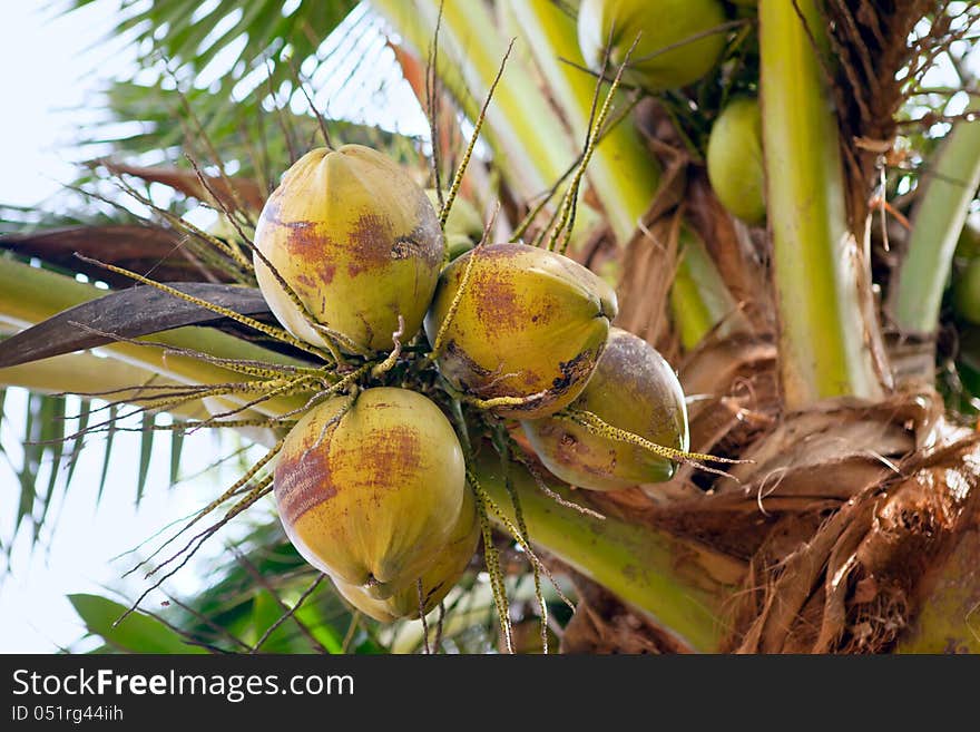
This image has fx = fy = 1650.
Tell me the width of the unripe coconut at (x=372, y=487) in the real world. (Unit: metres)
0.200 m
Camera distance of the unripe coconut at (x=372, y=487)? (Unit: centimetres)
170.5 cm
